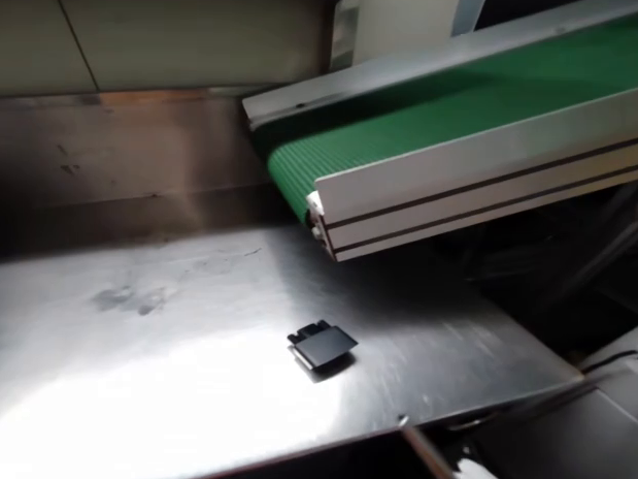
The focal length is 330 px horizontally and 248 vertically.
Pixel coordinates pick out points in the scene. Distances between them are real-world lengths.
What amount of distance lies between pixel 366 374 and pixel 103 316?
29.0 centimetres

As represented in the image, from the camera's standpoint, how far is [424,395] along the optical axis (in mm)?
293

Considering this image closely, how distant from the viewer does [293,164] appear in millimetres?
375

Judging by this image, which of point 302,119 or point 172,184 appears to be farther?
point 172,184

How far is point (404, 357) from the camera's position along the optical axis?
1.061 ft

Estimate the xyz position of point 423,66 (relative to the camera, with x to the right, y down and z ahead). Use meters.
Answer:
(0.152, -0.341, 0.518)

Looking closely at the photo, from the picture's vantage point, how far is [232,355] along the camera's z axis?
308 mm

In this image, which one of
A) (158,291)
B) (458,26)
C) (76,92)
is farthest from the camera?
(458,26)

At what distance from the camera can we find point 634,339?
1.514 ft

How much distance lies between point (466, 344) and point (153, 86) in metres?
0.64

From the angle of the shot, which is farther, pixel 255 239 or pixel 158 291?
pixel 255 239

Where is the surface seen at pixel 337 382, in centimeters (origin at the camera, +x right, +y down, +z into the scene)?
(1.5, 16.9, 29.3)

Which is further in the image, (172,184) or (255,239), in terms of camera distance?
(172,184)

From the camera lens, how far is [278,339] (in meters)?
0.33

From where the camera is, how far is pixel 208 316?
1.145ft

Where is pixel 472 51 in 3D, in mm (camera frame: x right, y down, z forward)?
(227, -375, 534)

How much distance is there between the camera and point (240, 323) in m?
0.34

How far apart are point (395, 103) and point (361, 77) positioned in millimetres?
125

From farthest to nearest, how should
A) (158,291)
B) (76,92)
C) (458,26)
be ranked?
(458,26) > (76,92) > (158,291)

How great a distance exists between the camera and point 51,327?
321mm

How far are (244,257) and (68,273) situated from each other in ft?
0.77

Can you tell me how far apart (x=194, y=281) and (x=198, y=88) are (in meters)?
0.42

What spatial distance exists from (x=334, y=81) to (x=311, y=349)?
51.9cm
